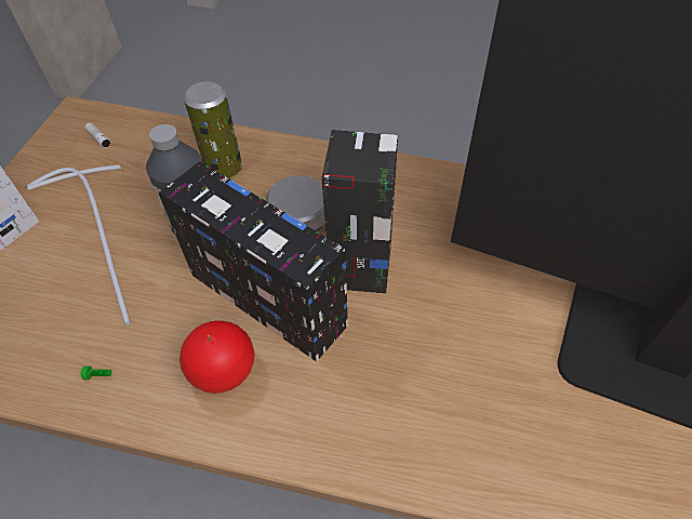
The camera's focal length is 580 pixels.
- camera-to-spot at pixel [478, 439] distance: 60.6 cm
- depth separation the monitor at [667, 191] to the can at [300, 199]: 28.0 cm
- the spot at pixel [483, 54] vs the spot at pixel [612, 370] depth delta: 162.0 cm
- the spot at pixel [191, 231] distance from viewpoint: 63.3 cm
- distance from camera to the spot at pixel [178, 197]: 61.2 cm
